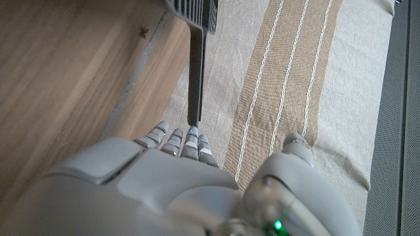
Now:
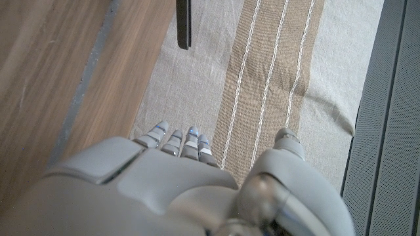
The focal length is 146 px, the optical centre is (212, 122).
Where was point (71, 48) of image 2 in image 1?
[82, 139]
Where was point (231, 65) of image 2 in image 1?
[239, 113]
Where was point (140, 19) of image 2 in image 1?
[154, 84]
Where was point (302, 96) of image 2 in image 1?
[311, 145]
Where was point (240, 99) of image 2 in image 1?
[247, 148]
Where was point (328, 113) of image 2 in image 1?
[340, 165]
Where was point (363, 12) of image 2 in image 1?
[367, 64]
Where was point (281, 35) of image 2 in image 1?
[287, 85]
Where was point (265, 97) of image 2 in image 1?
[272, 146]
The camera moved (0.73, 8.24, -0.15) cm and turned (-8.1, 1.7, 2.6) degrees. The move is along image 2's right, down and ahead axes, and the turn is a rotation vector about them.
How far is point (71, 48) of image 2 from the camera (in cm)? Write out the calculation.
In image 1: (82, 139)
Lens distortion: small, but non-square pixels can throw off triangulation
Estimated depth ≈ 17.2 cm
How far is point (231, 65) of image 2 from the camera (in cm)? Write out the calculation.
In image 1: (239, 113)
Lens distortion: small, but non-square pixels can throw off triangulation
Estimated depth ≈ 52.8 cm
